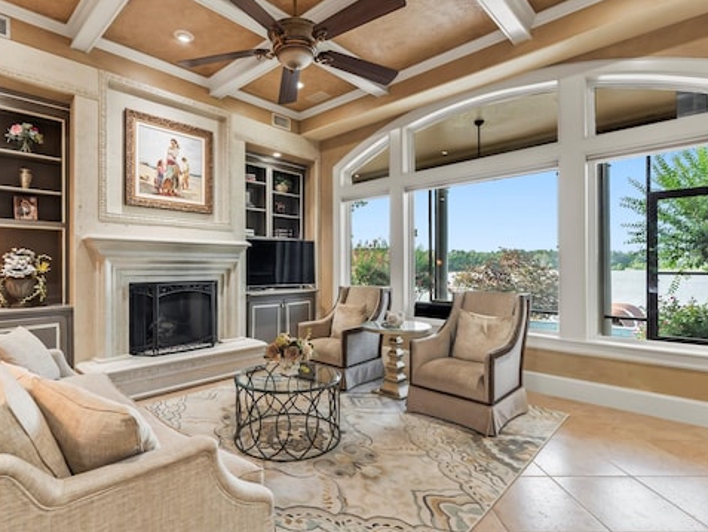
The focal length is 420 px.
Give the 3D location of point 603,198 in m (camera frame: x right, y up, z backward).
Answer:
(2.38, 0.66, -4.27)

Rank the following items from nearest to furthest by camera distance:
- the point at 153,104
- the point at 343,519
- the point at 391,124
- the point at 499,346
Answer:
1. the point at 343,519
2. the point at 499,346
3. the point at 153,104
4. the point at 391,124

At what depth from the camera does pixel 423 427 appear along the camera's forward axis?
329cm

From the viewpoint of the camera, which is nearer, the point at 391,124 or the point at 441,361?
the point at 441,361

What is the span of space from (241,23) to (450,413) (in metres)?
3.66

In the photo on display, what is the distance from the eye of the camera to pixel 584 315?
4.09m

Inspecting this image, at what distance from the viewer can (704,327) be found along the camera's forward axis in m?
3.78

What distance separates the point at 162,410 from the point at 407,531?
2407 mm

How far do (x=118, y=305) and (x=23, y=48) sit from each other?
8.13 ft

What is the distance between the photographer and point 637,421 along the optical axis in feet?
11.8

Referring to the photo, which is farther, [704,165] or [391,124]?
[391,124]

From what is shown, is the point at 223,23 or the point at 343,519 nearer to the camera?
the point at 343,519

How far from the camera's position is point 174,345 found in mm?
4389

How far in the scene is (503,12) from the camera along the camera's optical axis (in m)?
3.50

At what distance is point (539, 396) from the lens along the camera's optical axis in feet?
13.8

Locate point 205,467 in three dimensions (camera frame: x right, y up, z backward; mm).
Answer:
(-479, -641, -1298)

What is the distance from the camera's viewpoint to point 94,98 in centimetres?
386

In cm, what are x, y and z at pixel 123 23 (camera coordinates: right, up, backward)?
(-211, 222, -355)

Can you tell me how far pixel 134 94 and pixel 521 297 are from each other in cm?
434

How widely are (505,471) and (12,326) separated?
13.2 feet

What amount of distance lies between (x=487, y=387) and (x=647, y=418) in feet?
5.12

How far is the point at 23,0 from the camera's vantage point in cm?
319

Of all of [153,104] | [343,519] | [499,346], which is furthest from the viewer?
[153,104]
